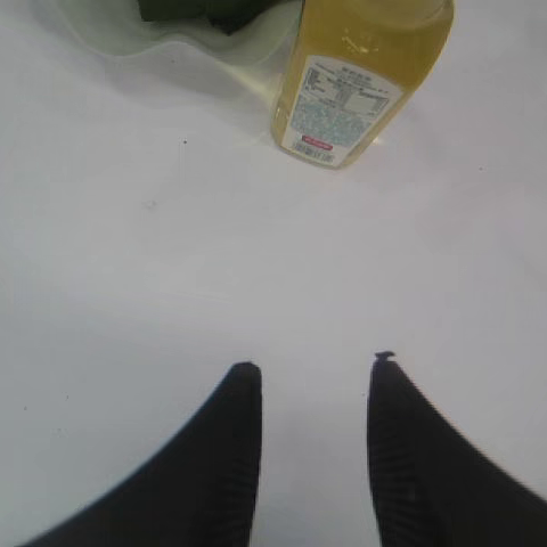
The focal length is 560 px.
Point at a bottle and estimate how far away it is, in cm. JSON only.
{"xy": [365, 54], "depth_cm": 22.1}
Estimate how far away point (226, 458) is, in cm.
8.1
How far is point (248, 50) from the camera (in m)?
0.319
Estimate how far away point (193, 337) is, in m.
0.322
